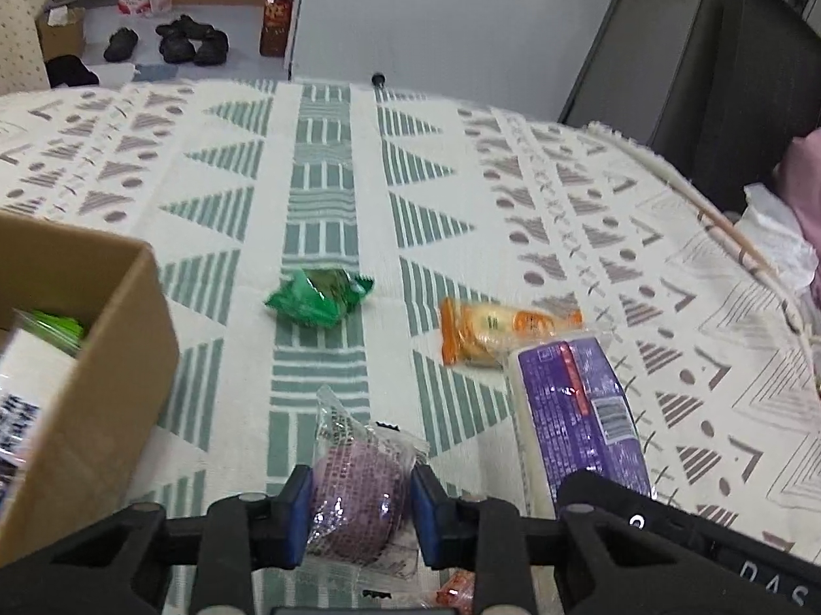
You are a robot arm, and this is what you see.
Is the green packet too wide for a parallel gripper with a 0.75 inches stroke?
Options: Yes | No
Yes

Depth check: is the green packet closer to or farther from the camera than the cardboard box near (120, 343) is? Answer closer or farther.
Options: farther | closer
farther

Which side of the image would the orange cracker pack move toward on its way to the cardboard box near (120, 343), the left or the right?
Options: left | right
left

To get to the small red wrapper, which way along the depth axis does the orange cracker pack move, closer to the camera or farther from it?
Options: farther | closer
closer

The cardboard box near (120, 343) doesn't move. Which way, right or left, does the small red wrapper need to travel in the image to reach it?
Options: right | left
left

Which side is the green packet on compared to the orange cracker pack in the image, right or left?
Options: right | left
left

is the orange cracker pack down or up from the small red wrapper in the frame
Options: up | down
up

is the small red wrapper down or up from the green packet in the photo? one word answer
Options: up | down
down

